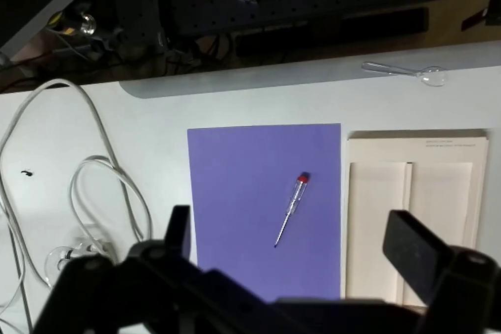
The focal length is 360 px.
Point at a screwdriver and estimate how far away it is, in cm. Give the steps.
Location: (302, 179)
Edge pixels: (275, 247), (305, 173)
Size in pixels = √((305 - 275)² + (247 - 173)²) = 80 px
Actual size ≈ 14.3 cm
Distance = focal length · actual size / size in pixels = 360 · 14.3 / 80 = 64.3 cm
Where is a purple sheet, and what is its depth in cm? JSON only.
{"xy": [250, 160], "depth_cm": 62.3}
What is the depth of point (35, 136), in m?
0.731
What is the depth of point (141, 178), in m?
0.690
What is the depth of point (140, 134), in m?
0.670
